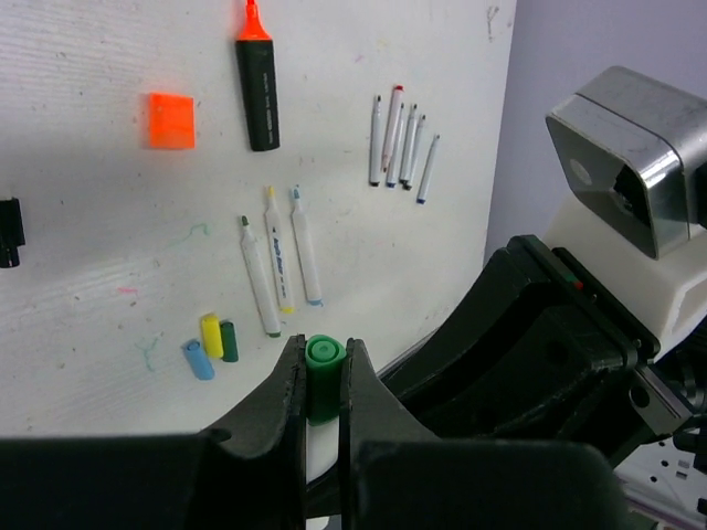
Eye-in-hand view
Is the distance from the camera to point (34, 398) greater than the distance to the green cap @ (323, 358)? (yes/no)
Yes.
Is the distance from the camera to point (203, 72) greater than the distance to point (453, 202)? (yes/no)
No.
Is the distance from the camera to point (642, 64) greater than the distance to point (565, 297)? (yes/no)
Yes.
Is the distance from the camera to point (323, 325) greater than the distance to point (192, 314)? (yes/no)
Yes.
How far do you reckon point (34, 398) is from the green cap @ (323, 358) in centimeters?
21.0
